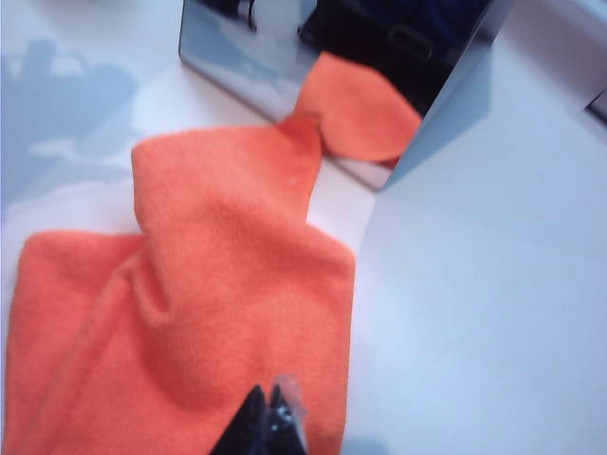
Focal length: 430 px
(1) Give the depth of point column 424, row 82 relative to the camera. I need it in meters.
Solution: about 0.253 meters
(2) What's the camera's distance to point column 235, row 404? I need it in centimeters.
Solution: about 21.8 centimeters
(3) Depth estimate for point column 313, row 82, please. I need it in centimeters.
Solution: about 29.1 centimeters
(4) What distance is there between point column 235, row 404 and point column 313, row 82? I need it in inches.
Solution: about 8.0 inches
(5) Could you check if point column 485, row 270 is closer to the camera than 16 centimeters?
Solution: no
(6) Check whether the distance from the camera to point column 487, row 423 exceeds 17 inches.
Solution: no
